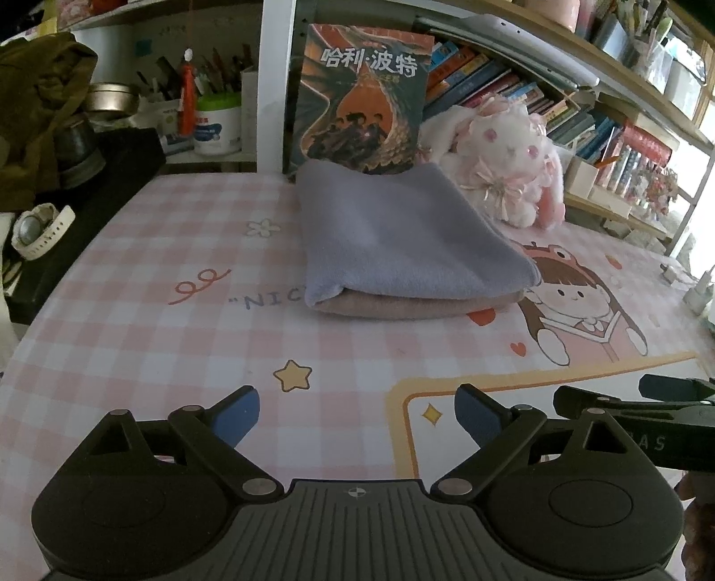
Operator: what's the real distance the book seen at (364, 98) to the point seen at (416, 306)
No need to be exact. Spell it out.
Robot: Two hundred eighty-seven millimetres.
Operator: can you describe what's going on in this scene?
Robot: a black gripper with blue-tipped fingers is facing a desk covered in a pink and white checked mat with cartoon drawings. a folded lilac-grey cloth lies on it, with a fluffy plush toy and an upright book behind. shelves around the back hold more books, pens and assorted containers.
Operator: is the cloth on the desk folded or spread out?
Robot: folded
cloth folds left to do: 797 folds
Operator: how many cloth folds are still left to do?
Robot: there are 797 folds left to do.
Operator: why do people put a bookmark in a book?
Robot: so they can easily find the page where they stopped reading.
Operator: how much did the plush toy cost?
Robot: can't tell from the photo
